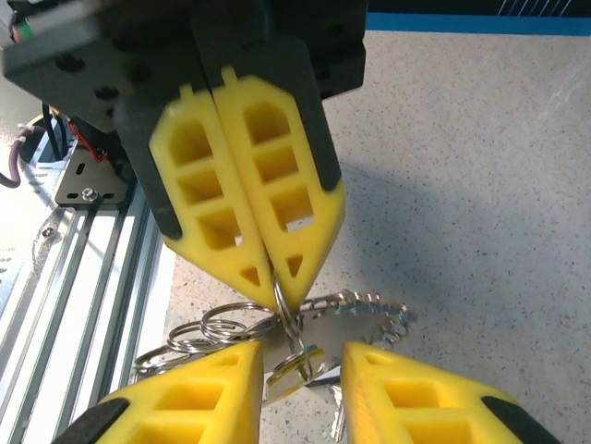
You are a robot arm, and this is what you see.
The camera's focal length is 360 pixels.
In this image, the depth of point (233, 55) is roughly 9.2 centimetres.
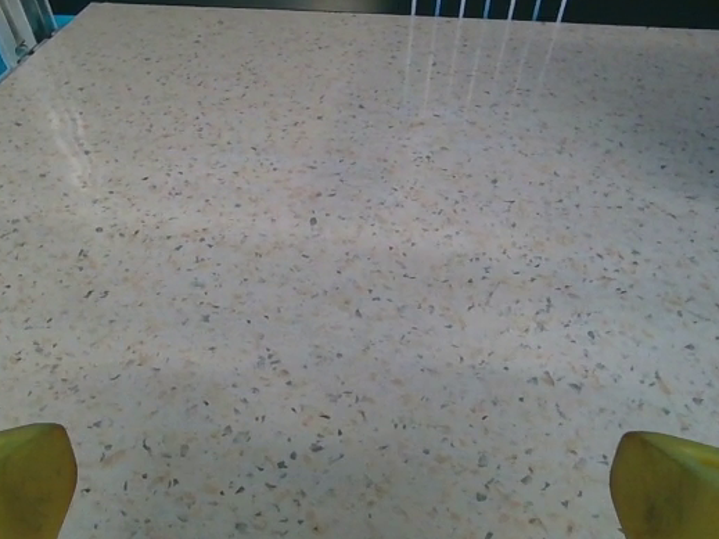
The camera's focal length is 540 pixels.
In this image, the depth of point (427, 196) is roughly 26.6 centimetres.
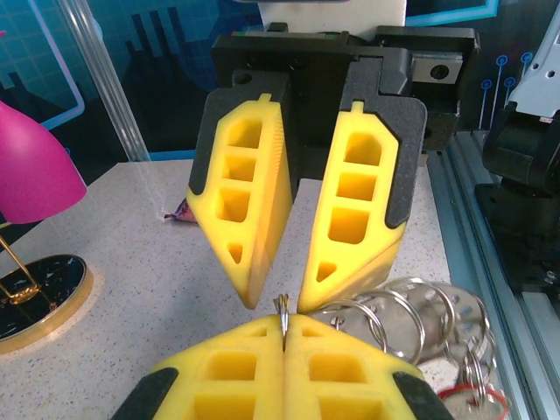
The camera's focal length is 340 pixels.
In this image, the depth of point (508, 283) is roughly 35.4 centimetres.
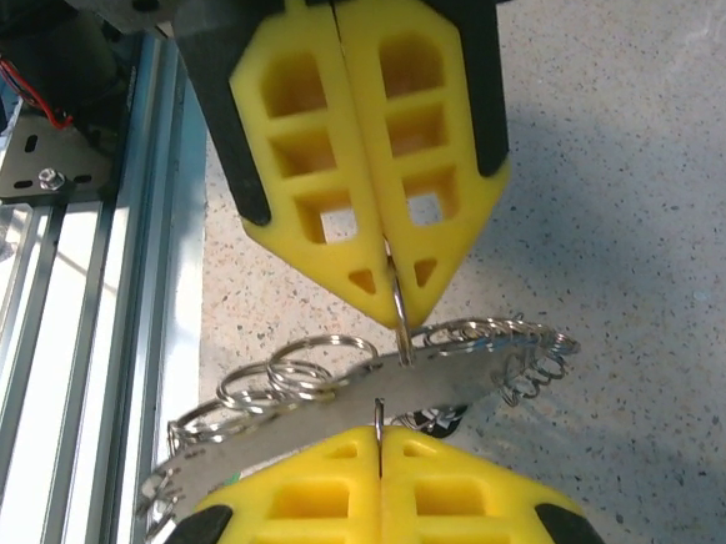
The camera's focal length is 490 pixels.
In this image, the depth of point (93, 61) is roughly 31.0 centimetres.
